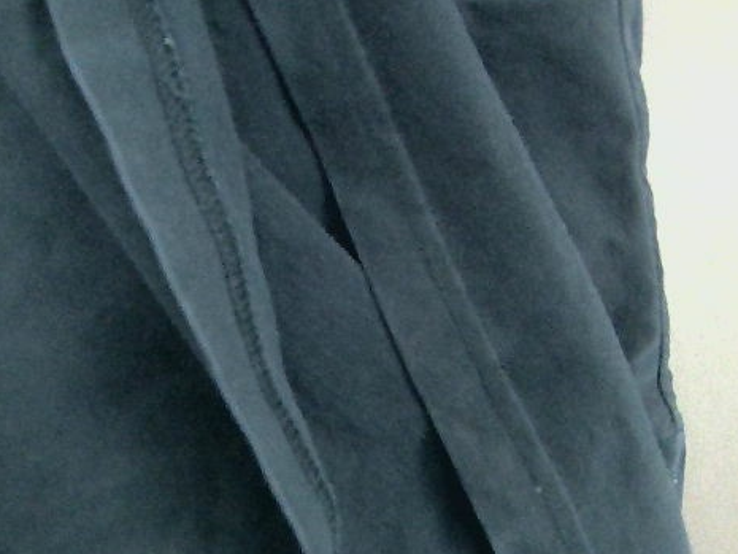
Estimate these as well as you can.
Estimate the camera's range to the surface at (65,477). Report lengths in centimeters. It's roughly 16.3 centimeters from the lens.
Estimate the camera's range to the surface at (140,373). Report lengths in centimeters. It's roughly 17.0 centimeters from the lens.
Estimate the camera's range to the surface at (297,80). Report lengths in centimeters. It's roughly 18.1 centimeters from the lens.
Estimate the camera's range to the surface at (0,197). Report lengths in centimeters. It's roughly 16.5 centimeters from the lens.
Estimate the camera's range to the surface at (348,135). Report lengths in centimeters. It's roughly 18.2 centimeters from the lens.
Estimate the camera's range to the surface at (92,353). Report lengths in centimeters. It's roughly 16.7 centimeters from the lens.
